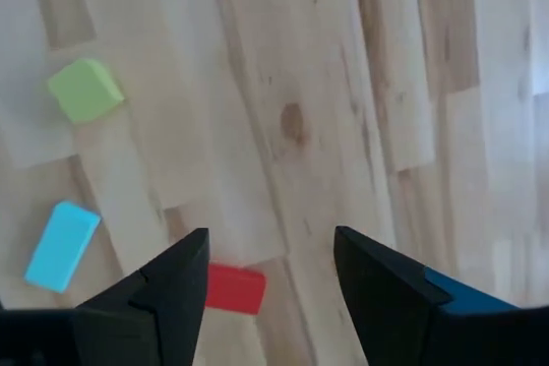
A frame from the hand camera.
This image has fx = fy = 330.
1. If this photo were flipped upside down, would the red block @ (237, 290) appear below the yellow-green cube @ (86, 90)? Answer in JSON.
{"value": "no"}
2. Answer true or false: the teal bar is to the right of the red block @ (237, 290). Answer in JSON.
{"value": "false"}
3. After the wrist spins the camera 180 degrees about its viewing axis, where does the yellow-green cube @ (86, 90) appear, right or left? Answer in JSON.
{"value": "right"}
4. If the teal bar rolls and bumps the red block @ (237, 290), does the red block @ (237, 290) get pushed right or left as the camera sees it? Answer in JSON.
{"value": "right"}
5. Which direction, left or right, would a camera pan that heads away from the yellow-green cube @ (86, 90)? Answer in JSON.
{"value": "right"}
